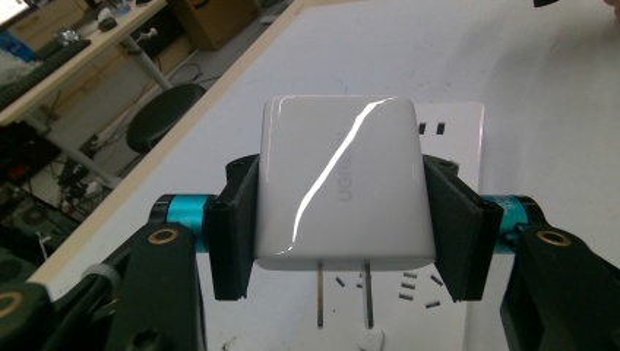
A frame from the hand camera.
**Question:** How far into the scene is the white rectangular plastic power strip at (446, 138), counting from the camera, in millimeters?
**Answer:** 233mm

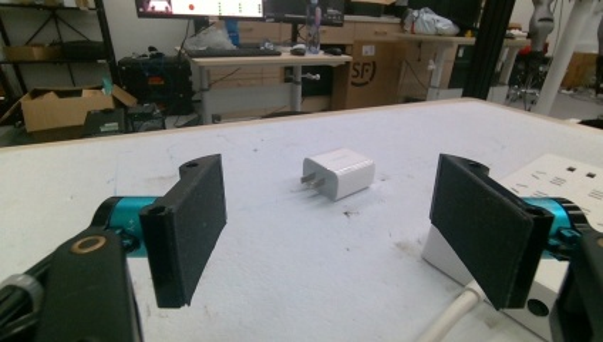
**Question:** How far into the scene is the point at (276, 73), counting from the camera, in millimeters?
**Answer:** 2334mm

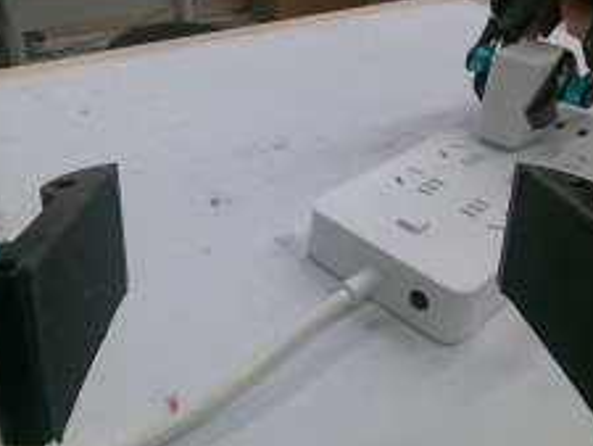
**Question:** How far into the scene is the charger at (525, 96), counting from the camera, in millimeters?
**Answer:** 311mm

